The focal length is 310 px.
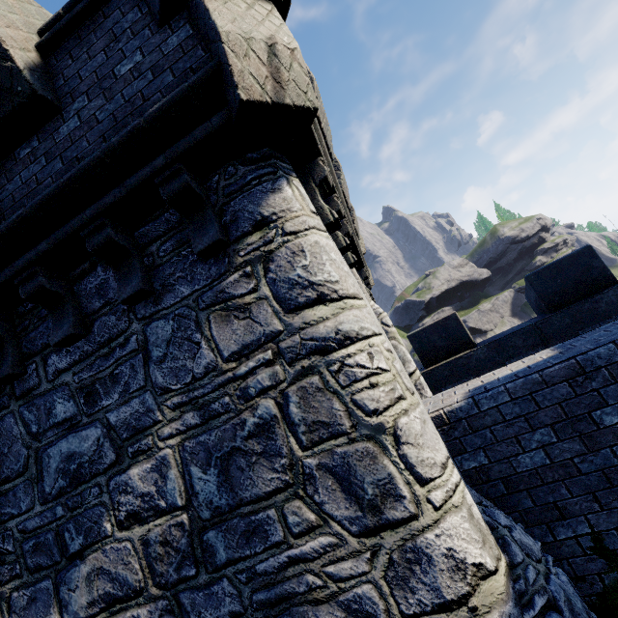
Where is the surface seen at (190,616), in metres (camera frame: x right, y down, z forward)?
(-1.10, 2.85, 2.87)

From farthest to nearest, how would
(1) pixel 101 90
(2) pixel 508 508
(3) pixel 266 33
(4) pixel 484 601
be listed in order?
(2) pixel 508 508 > (1) pixel 101 90 > (3) pixel 266 33 > (4) pixel 484 601

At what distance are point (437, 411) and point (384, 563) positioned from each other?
75.6 inches

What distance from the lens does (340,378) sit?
8.96 ft

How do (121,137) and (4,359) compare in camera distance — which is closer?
(121,137)

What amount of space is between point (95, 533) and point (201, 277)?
290cm

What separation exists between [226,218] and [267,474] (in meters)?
2.53

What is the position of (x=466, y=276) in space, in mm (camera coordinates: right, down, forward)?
(38097, -7806, 74562)

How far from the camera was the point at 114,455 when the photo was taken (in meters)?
3.27

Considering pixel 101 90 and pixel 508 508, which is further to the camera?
pixel 508 508

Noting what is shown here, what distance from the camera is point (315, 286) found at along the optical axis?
2.91m

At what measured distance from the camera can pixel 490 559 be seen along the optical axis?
2434 mm

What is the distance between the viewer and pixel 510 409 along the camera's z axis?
3.59 meters

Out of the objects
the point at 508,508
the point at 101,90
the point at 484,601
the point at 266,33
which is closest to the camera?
the point at 484,601

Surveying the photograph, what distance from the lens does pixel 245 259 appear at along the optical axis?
310cm

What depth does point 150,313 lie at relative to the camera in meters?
3.34

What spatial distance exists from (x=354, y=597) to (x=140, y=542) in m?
2.13

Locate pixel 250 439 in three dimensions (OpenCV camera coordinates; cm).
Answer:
(-55, 122, 289)

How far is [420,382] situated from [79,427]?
4.93 metres

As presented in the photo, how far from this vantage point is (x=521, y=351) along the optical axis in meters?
6.89

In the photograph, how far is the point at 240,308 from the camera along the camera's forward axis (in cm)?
306

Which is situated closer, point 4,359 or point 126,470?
point 126,470

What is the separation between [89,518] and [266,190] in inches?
154
